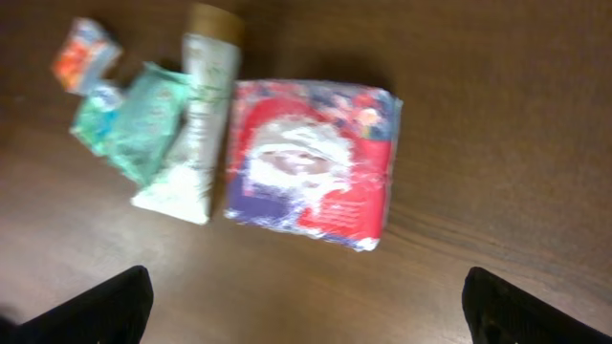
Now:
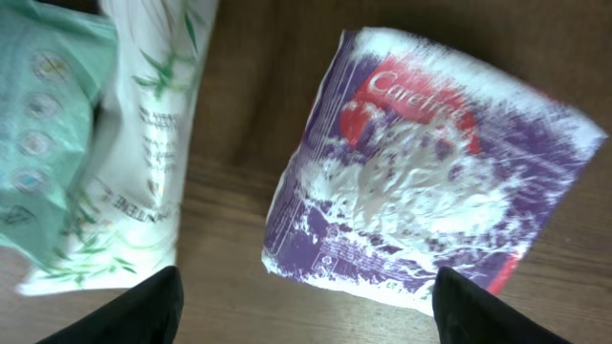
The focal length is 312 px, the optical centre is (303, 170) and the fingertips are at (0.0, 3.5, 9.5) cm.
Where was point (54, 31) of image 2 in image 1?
[167, 80]
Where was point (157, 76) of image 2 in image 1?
[198, 96]
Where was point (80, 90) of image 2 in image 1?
[173, 106]
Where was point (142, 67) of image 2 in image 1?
[193, 92]
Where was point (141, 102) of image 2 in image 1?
[190, 108]
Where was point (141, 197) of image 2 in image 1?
[186, 155]
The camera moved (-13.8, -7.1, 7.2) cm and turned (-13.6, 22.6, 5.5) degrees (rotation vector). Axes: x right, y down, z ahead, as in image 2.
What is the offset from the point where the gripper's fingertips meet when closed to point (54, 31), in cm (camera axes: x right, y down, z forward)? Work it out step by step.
Same point in image 1: (167, 80)
Lens distortion: small
Without the rotation = (167, 80) rotated by (13.6, -22.6, -5.5) degrees = (-75, -32)
Shift in x = -75 − 54 = -129 px
Pixels from centre = -75 − 303 = -378 px
Depth = (focal length × move right − pixels from centre × move ahead) / shift = (312 × (-13.8) − (-378) × 7.2) / (-129) = (-4305.6 − (-2721.6)) / (-129) = -1584 / (-129) = 12.3 cm
Right of the camera ≈ -10.0 cm
Down from the camera ≈ -5.6 cm
From the fingertips = (right, down, depth) − fingertips = (-10.0, -5.6, 12.3) − (0.0, 3.5, 9.5) = (-10.0, -9.1, 2.8) cm
Between the fingers? no
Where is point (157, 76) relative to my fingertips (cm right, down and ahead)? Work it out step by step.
Same point in image 1: (198, 96)
Lens distortion: small
Without the rotation = (198, 96) rotated by (13.6, -22.6, -5.5) degrees = (-8, -2)
Shift in x = -8 − 157 = -165 px
Pixels from centre = -8 − 303 = -311 px
Depth = (focal length × move right − pixels from centre × move ahead) / shift = (312 × (-13.8) − (-311) × 7.2) / (-165) = (-4305.6 − (-2239.2)) / (-165) = -2066.4 / (-165) = 12.5 cm
Right of the camera = (x − centre x) × depth / focal length = (157 − 303) × 12.5 / 312 = -5.8 cm
Down from the camera = (y − centre y) × depth / focal length = (76 − 170) × 12.5 / 312 = -3.8 cm
From the fingertips = (right, down, depth) − fingertips = (-5.8, -3.8, 12.5) − (0.0, 3.5, 9.5) = (-5.8, -7.3, 3.0) cm
Between the fingers? no
